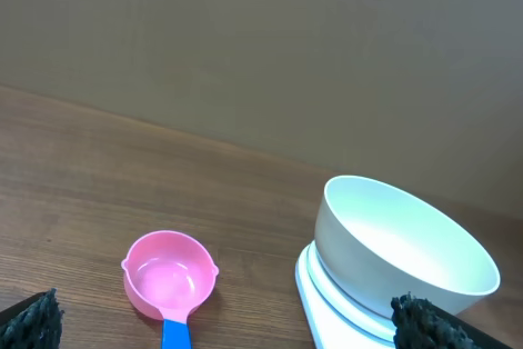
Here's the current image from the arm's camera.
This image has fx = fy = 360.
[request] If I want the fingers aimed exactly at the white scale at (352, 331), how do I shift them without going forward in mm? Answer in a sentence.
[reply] To point right at the white scale at (352, 331), I need to shift 100 mm right and 175 mm down.
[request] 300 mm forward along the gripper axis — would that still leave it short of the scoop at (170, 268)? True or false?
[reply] False.
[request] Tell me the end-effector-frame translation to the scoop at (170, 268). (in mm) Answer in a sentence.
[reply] The fingertips will meet the scoop at (170, 268) after a gripper-frame move of 59 mm left, 136 mm down and 188 mm forward.
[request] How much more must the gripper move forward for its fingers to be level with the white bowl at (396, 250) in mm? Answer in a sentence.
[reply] Along where the gripper points, the separation between its tips and the white bowl at (396, 250) is 261 mm.
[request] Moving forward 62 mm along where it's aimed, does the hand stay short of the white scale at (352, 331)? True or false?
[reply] True.
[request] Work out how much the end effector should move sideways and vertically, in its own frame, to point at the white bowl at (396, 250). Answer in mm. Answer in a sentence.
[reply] In gripper coordinates, pointing the fingers straight at the white bowl at (396, 250) calls for a shift of 180 mm right and 170 mm down.
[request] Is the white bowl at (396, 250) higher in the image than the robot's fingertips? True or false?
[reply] True.
